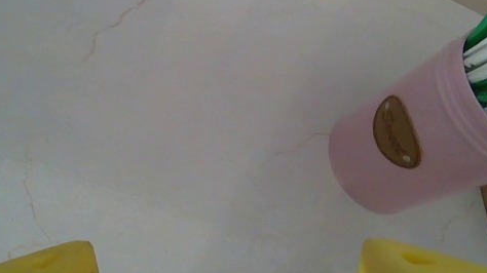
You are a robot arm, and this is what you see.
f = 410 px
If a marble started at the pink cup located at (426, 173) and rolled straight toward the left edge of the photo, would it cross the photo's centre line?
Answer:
Yes
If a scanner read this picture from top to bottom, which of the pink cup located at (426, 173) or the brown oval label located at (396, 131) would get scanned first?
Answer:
The brown oval label
